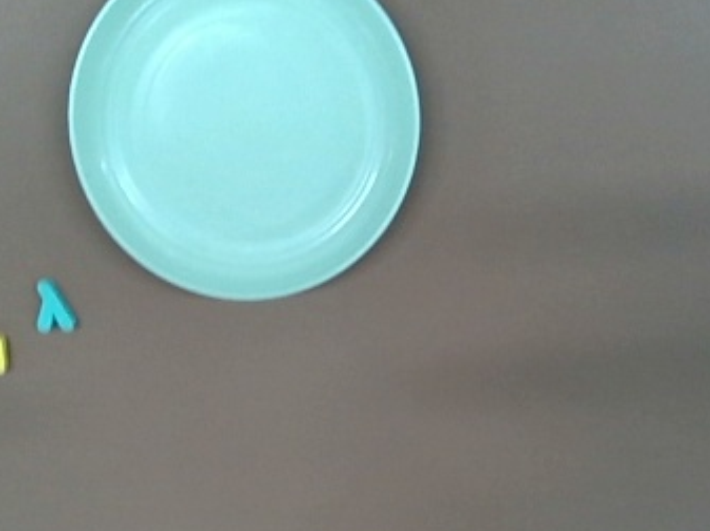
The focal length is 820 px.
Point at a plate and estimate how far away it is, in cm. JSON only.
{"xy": [243, 97], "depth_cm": 47.2}
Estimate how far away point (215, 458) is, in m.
0.562
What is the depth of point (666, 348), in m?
0.525
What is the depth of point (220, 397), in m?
0.545
